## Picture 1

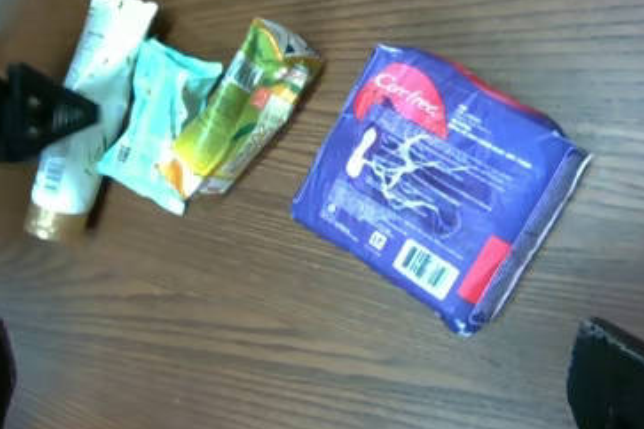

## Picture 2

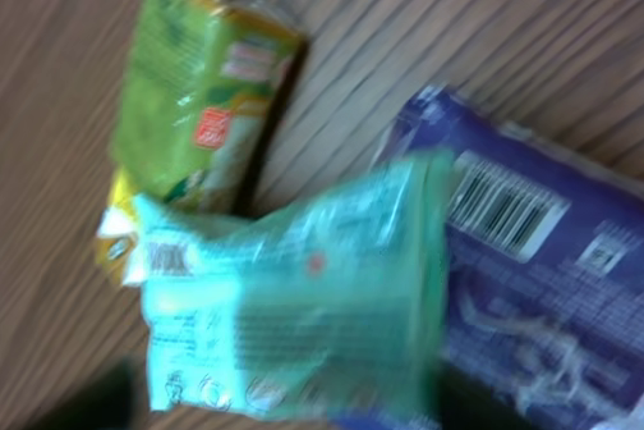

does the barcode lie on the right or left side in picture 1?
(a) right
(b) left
a
